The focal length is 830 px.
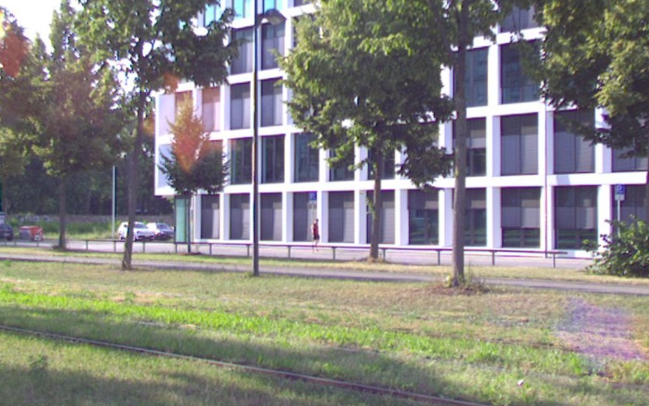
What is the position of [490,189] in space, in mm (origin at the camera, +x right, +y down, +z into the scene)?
(8062, -631, 40762)

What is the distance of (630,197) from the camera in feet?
121

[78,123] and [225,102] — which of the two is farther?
[225,102]

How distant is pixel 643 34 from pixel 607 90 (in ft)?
14.1

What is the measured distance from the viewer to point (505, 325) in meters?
11.1

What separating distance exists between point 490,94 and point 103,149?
748 inches

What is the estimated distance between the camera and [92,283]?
18935 millimetres

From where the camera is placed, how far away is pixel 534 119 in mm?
39648

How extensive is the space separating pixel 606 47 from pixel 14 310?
1798cm

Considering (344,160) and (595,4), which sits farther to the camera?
(344,160)

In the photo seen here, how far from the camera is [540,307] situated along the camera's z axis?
12.8 meters

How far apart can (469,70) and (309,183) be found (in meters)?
33.2

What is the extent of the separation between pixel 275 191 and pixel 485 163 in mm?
14079

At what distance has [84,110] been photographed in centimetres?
4281

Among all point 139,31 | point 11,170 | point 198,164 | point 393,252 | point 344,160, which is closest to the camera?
point 139,31

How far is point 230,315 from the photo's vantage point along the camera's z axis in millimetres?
12022

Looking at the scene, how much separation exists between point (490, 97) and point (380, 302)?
28190 millimetres

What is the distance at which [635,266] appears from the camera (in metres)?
23.4

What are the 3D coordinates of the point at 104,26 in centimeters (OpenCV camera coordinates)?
(-560, -436, 2073)

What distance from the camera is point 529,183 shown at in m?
39.5

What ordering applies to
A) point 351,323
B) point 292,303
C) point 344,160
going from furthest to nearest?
1. point 344,160
2. point 292,303
3. point 351,323

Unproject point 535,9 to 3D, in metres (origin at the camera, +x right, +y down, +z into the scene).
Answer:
(3.54, -3.16, 14.05)

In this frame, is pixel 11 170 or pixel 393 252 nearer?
pixel 393 252
